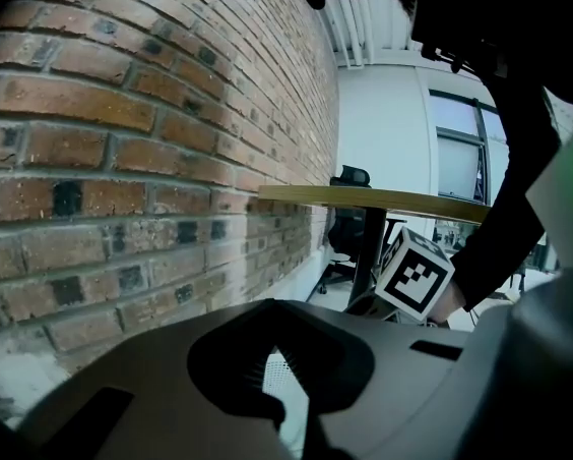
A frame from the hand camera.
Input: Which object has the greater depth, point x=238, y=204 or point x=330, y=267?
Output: Point x=330, y=267, I'd say.
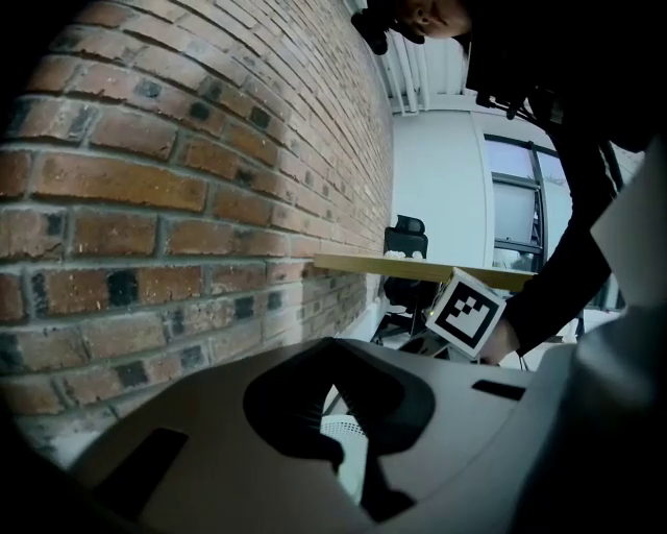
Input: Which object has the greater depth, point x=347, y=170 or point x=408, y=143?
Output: Point x=408, y=143, I'd say.
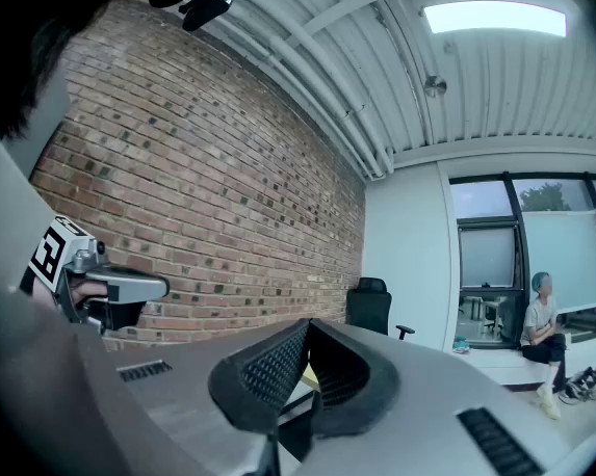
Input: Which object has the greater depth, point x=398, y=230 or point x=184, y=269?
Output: Point x=398, y=230, I'd say.
